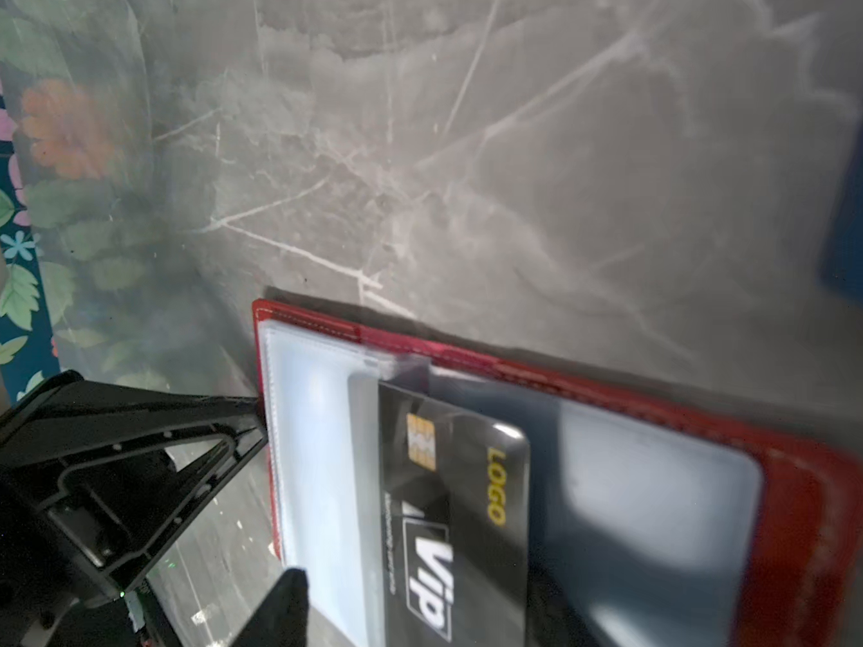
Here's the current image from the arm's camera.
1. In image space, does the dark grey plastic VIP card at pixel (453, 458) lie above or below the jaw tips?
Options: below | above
above
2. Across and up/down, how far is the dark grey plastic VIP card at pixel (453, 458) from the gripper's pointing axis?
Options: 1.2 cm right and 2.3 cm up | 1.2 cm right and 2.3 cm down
1.2 cm right and 2.3 cm up
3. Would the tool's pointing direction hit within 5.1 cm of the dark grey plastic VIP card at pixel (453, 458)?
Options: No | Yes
Yes
